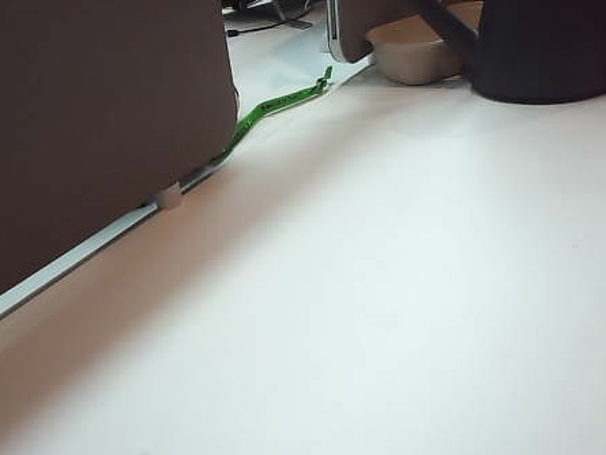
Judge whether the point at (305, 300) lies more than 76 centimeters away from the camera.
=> nope
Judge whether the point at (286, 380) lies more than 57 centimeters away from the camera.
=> nope
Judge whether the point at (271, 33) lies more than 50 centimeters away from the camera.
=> yep
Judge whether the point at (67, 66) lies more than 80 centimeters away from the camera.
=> nope
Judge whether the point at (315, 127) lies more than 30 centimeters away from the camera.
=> yep
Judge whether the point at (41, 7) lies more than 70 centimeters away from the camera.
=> nope
